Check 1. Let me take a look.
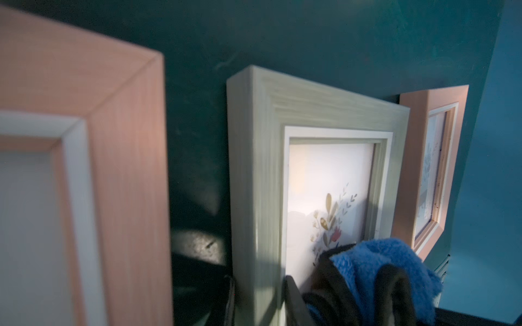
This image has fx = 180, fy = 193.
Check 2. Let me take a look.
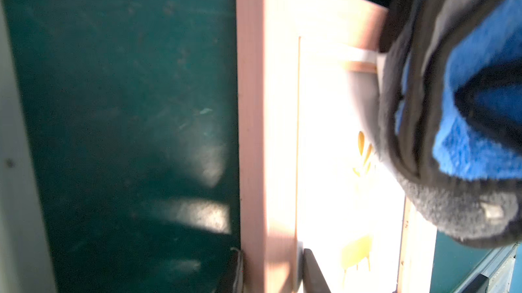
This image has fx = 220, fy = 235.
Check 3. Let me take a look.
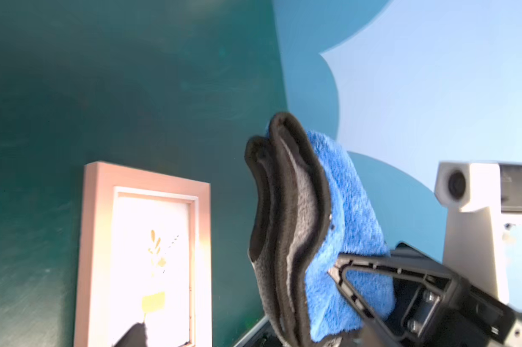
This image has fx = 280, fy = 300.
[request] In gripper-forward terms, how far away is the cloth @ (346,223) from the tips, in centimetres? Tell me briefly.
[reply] Looks like 9.0 cm.
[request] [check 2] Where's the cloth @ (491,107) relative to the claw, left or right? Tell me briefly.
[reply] The answer is right.
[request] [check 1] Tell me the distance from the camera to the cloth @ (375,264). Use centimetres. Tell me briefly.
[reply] Approximately 10.4 cm.
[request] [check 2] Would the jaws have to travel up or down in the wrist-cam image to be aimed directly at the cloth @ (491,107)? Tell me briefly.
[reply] Camera frame says up.
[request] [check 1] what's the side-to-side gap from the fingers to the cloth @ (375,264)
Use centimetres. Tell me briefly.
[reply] Should be 6.7 cm right.
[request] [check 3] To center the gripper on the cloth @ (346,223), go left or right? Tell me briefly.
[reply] Going by the photo, right.
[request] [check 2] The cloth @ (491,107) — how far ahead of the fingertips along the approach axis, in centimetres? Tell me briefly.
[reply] Something like 2.6 cm.
